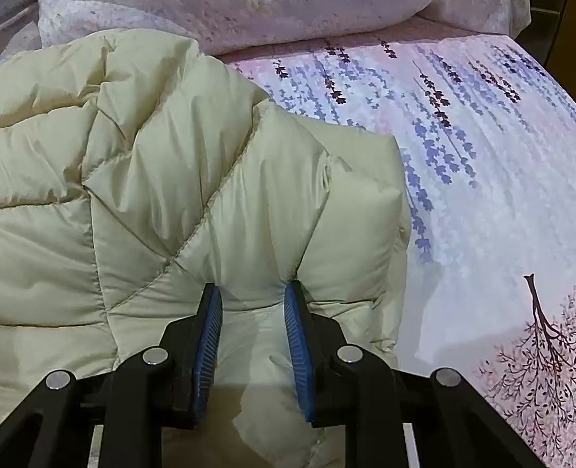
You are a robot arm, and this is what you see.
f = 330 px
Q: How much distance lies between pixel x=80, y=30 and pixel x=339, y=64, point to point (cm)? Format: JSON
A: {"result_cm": 26}
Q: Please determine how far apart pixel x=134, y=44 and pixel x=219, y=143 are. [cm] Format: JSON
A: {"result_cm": 6}
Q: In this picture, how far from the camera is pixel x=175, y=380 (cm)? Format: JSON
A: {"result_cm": 7}
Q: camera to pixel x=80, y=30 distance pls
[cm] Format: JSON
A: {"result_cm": 22}
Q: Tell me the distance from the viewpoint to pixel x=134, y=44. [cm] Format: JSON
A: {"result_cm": 11}
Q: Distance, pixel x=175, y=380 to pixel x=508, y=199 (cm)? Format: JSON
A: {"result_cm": 23}
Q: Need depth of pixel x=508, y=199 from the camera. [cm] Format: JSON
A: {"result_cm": 19}
